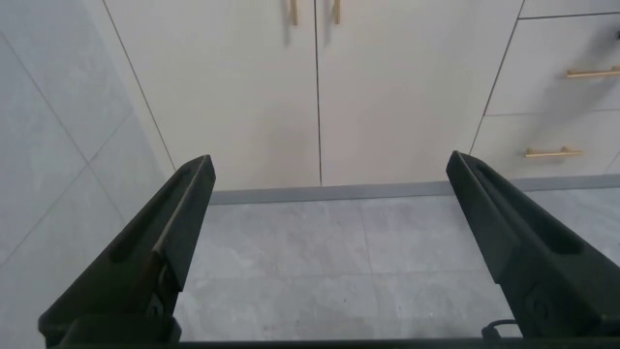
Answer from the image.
Input: How far from the surface at (x=423, y=139) is the surface at (x=144, y=120)? (in centimeters)
Output: Around 70.7 centimeters, point to point.
Input: What depth does the camera see the surface at (x=278, y=141) at? (in centimeters)
Output: About 81.8 centimeters from the camera.
Input: Checking: how far is the surface at (x=144, y=120) from my camera right now? (in centimeters)
Output: 76.5 centimeters or so.
Input: Tell me which of the surface at (x=31, y=136) and the surface at (x=423, y=139) is more distant from the lens.
Output: The surface at (x=423, y=139) is further away.
Input: How far is the surface at (x=370, y=187) from me, looking through this camera? (in centimeters)
Output: The depth is 102.1 centimeters.
Input: Estimate depth: the surface at (x=589, y=106). (in centimeters)
Output: It's about 76.7 centimeters away.
Input: Estimate the distance from the camera to the surface at (x=355, y=306). (in centimeters)
Output: The surface at (x=355, y=306) sits about 76.1 centimeters away.
